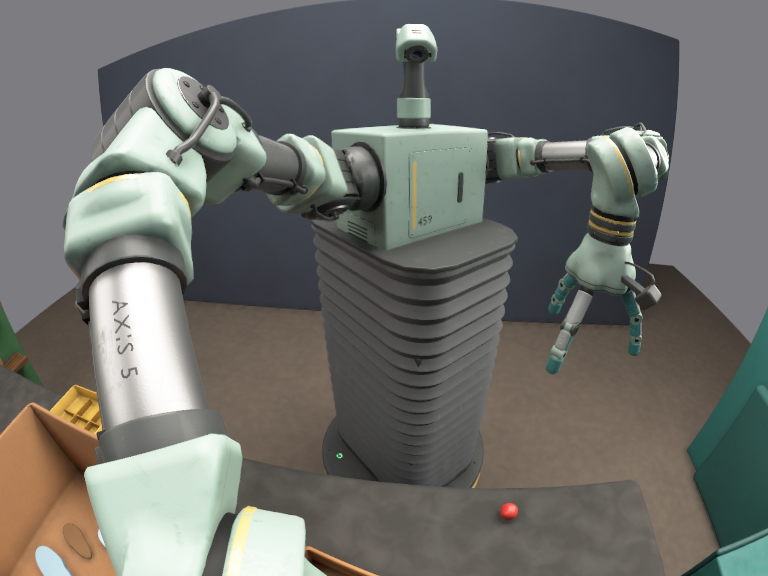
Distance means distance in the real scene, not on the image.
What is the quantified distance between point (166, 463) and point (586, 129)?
206.8 centimetres

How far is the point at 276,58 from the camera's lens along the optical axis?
64.06 inches

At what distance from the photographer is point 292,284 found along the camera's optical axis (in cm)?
228.9

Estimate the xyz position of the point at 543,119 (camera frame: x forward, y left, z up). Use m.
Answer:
(1.605, -0.814, 0.860)

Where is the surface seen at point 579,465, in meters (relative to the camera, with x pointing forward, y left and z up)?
(1.239, -0.810, -0.735)

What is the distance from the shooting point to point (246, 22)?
1531 mm

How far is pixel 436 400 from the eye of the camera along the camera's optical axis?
29.34 inches

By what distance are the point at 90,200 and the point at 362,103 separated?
182.1cm

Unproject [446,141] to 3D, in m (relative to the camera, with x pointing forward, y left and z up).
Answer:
(0.625, -0.114, 0.268)

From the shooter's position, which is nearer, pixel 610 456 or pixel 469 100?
pixel 610 456

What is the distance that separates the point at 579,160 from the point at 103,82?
112.68 inches

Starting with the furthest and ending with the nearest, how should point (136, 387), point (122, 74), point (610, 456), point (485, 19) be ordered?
1. point (122, 74)
2. point (485, 19)
3. point (610, 456)
4. point (136, 387)

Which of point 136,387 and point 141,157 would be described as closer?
point 136,387

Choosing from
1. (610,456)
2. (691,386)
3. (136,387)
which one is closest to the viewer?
(136,387)

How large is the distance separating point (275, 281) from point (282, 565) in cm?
231.3

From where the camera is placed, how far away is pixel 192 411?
0.375ft

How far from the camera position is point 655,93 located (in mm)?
1393

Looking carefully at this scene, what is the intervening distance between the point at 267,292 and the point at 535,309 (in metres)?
1.73

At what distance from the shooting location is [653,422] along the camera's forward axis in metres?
1.36

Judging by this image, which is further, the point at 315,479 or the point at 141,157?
the point at 315,479

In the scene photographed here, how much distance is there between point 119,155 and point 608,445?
70.36 inches

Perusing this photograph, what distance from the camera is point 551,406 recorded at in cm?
155.3

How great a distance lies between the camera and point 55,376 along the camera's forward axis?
165.0 centimetres
